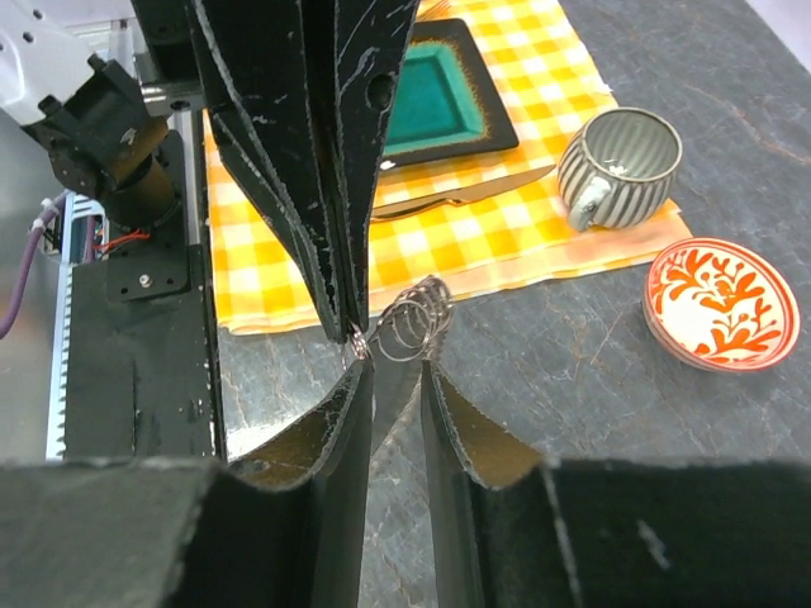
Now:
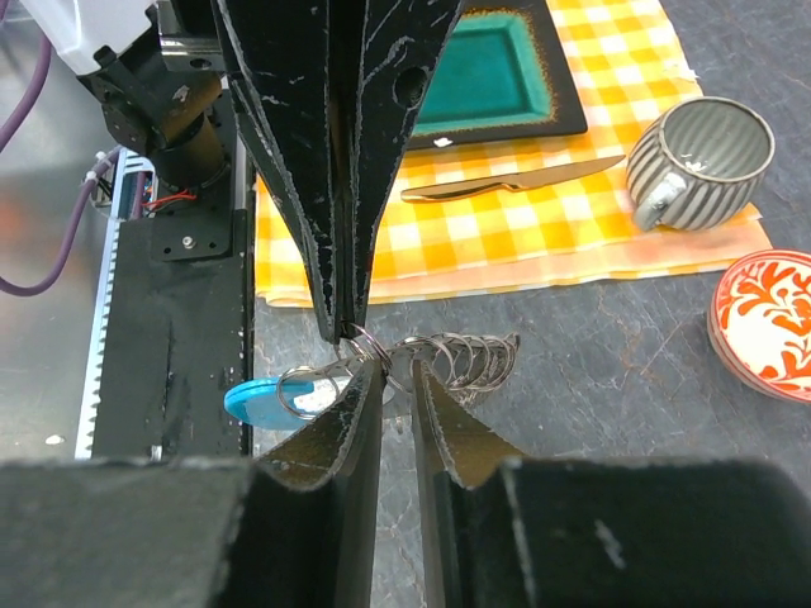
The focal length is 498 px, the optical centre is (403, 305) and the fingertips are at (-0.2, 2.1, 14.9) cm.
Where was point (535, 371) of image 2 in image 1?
[494, 371]
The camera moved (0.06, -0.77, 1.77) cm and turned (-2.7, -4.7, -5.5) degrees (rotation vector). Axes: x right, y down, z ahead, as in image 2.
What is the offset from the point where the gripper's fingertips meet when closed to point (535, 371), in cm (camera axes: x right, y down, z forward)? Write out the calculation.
In image 1: (494, 371)
Lens distortion: small
With the camera's turn undone = (494, 371) rotated by (2.7, 4.7, 5.5) degrees = (531, 359)
Shift in y = 359 - 371 = -12 px
Pixels from centre = 359 - 305 = 54 px
Depth = (focal length * move down - pixels from centre * move ahead) / shift = (498 * (-0.77) - 54 * 1.77) / (-12) = (-383.46 - 95.58) / (-12) = -479.04 / (-12) = 39.9 cm
Right of the camera = (x - centre x) * depth / focal length = (535 - 403) * 39.9 / 498 = 10.6 cm
Down from the camera = (y - centre y) * depth / focal length = (371 - 305) * 39.9 / 498 = 5.3 cm
From the fingertips = (right, down, depth) - fingertips = (10.6, 5.3, 39.9) - (-0.2, 2.1, 14.9) = (10.8, 3.2, 25.0) cm
Between the fingers? no
